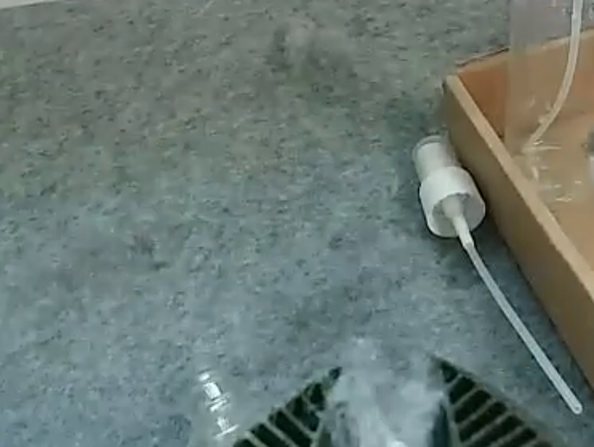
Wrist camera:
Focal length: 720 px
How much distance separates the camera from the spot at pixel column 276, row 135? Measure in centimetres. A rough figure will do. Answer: I'd say 34 cm.
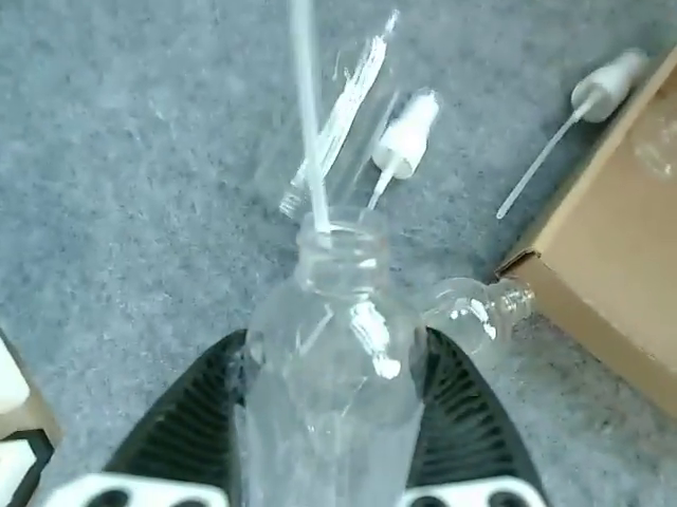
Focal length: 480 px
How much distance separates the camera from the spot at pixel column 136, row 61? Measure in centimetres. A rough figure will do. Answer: I'd say 25 cm.
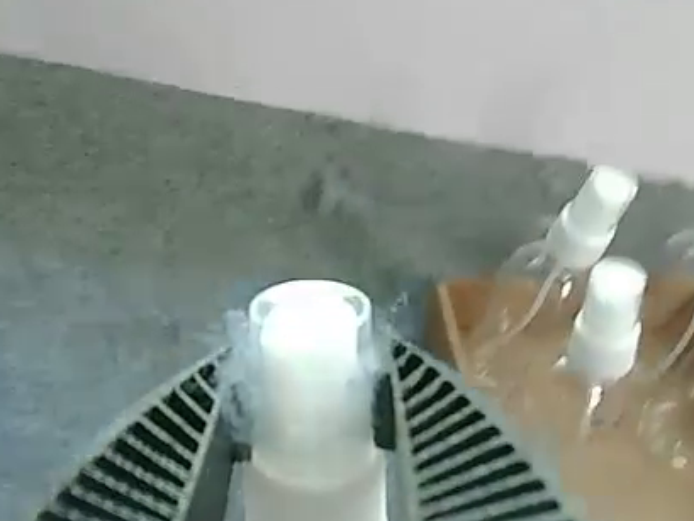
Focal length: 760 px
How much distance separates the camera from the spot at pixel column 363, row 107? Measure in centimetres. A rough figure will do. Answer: I'd say 52 cm.
